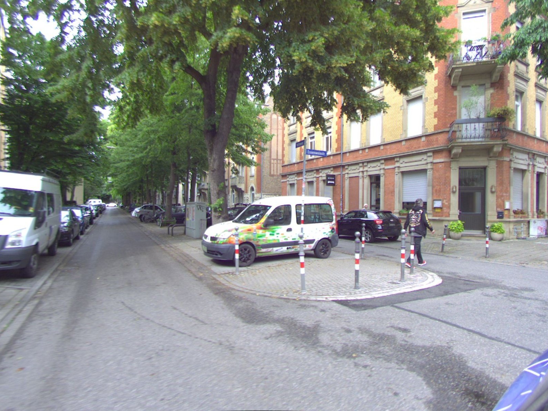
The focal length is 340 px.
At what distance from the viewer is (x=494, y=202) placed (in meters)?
16.2

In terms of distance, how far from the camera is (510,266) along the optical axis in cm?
941

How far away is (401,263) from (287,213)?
3.34 metres

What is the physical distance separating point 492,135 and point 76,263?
56.1 feet

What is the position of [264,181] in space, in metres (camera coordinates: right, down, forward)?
(-1.08, -2.63, 37.94)

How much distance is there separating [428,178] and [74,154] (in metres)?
26.5

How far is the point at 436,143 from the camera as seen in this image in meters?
17.3

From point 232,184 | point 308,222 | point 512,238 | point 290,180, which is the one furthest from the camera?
point 232,184

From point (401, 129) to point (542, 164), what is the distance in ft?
24.2

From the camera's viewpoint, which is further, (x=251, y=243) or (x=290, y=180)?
(x=290, y=180)

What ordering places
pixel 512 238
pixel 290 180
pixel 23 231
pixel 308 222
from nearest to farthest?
1. pixel 23 231
2. pixel 308 222
3. pixel 512 238
4. pixel 290 180

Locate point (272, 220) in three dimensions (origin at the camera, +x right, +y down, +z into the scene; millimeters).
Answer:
(-56, 361, 8629)

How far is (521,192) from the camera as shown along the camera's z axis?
57.8 feet

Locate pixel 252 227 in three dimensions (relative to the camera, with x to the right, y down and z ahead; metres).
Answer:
(-0.55, 0.53, 8.59)

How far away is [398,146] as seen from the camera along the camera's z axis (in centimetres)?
1943

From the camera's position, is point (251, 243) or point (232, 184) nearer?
point (251, 243)

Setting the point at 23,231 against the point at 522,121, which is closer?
the point at 23,231

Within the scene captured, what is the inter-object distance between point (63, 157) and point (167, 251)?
21947mm

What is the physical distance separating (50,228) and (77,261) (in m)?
1.16

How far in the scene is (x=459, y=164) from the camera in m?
16.6

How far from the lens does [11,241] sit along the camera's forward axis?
6773 mm

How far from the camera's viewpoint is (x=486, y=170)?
16.6m

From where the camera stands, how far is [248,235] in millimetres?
8481
